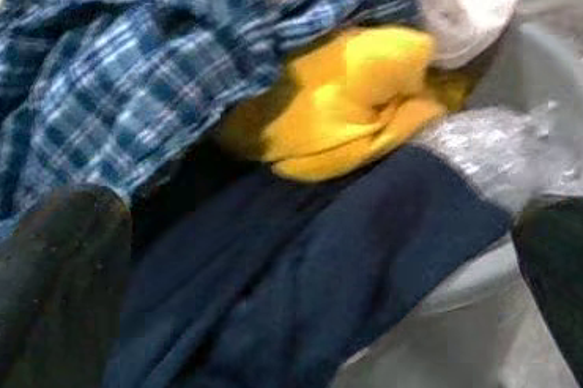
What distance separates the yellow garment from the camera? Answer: approx. 33.4 centimeters
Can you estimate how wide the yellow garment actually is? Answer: approx. 6.8 centimeters
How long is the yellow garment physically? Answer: approx. 11.9 centimeters
